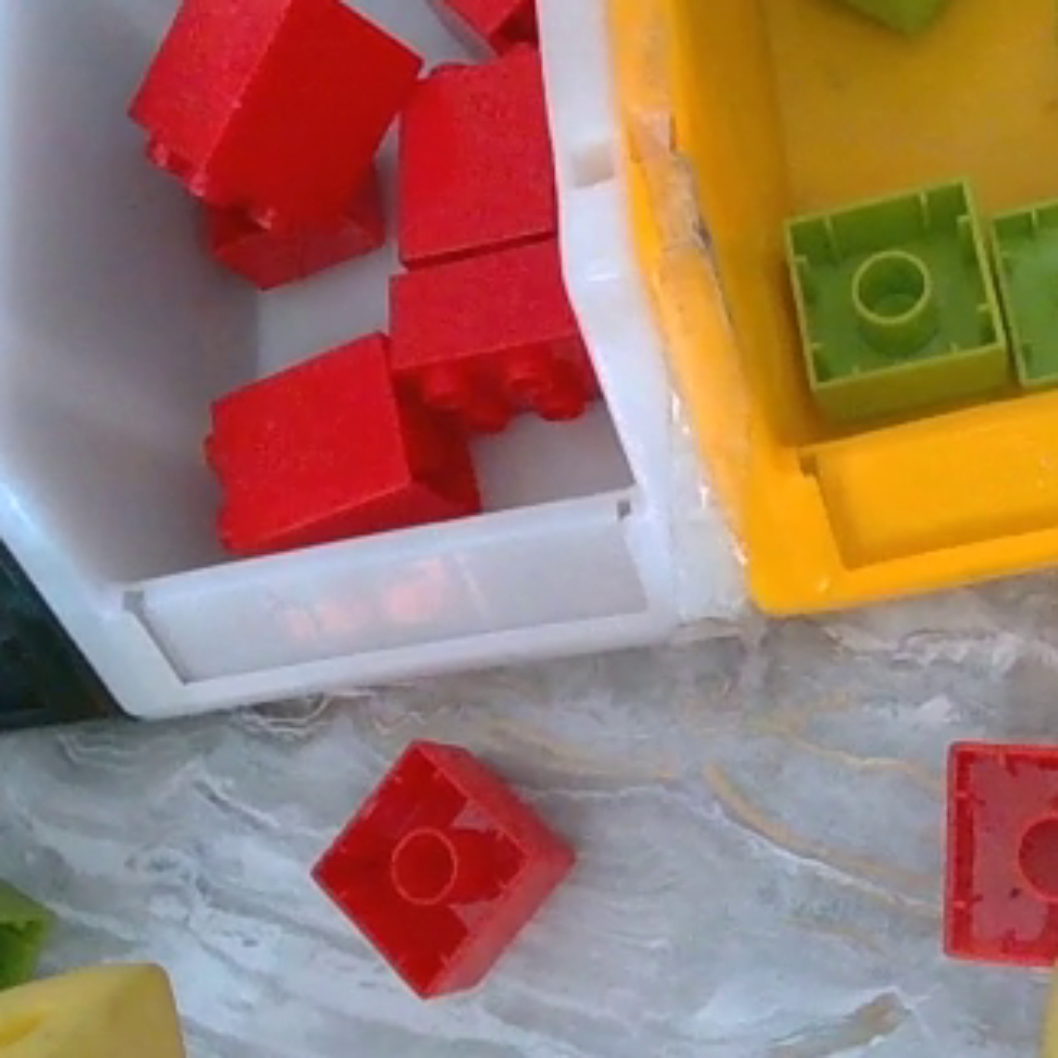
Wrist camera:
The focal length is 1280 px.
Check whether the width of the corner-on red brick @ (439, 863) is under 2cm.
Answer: No.
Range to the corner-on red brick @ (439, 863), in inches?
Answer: Roughly 8.8in.
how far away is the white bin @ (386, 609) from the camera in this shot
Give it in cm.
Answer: Close to 21.6cm.
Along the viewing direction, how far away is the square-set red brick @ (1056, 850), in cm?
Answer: Roughly 18.7cm from the viewpoint.
